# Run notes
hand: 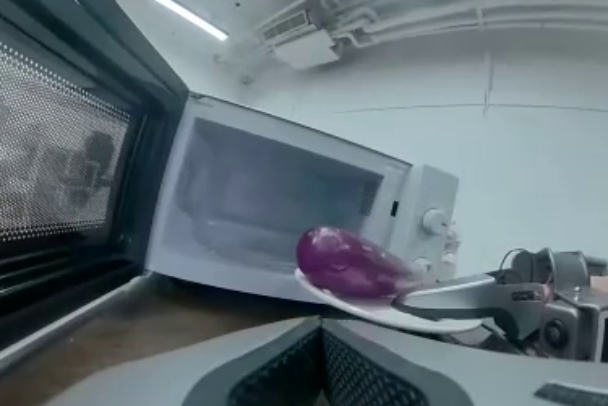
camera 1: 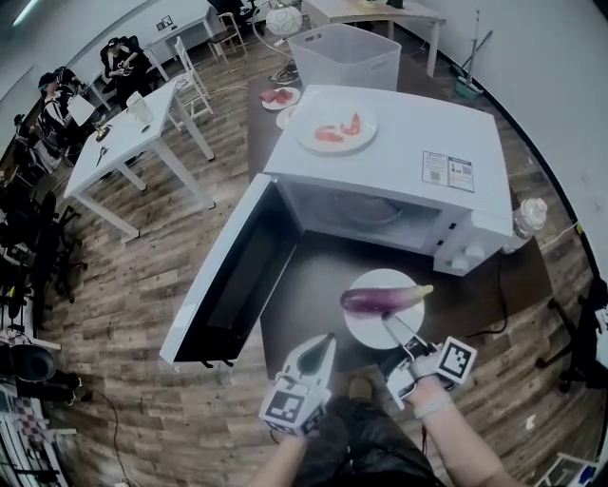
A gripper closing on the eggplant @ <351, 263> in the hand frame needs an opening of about 45mm.
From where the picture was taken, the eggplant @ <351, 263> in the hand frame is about 167mm away.
